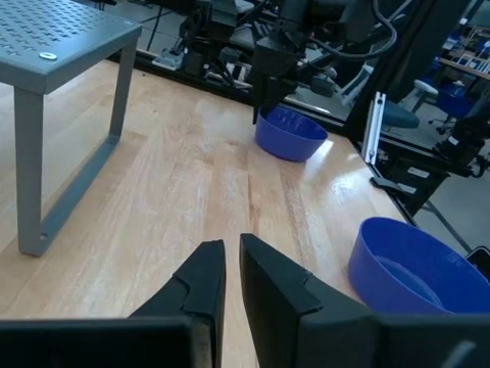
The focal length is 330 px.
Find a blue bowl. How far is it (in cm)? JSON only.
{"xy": [411, 276], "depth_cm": 35.6}
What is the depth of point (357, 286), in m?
0.309
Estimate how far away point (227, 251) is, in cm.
31.8
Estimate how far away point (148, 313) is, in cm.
6.0
